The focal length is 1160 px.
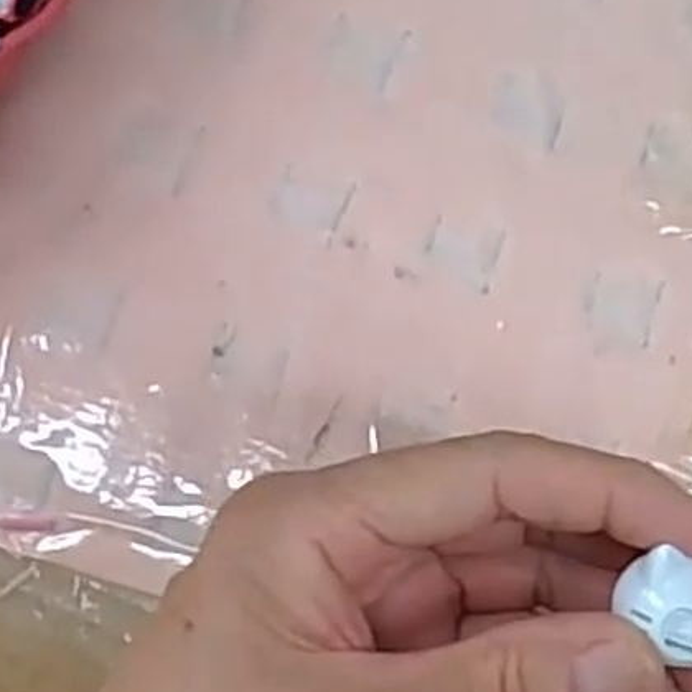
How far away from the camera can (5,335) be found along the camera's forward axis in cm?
30.4

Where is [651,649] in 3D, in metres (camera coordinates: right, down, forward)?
(0.053, 0.053, 0.195)

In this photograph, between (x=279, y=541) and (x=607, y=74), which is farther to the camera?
(x=607, y=74)

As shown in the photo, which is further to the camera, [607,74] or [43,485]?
[607,74]

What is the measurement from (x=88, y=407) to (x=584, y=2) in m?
0.172

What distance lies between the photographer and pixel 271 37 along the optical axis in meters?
0.325

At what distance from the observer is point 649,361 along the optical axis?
11.98 inches

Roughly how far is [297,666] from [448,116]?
174 mm

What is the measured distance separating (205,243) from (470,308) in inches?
2.76

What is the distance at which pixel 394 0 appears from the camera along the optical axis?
1.076 feet

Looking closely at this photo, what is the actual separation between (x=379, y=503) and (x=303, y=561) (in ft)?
0.053

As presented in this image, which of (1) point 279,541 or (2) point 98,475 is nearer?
(1) point 279,541

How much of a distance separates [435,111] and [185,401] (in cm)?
10.2

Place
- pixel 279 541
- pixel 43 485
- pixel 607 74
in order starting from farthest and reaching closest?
pixel 607 74, pixel 43 485, pixel 279 541

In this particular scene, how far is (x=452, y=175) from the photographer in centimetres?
31.5

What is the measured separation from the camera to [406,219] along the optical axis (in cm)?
31.2

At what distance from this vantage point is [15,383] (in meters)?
0.301

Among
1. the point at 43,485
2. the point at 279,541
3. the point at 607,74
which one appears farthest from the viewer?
the point at 607,74

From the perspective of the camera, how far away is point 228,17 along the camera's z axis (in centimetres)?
32.7

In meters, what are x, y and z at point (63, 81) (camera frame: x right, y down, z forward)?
(-0.071, -0.066, 0.320)

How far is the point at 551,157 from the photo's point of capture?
0.318m

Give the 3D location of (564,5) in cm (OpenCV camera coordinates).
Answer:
(6.1, -9.2, 32.8)

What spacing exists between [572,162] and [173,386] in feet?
0.398
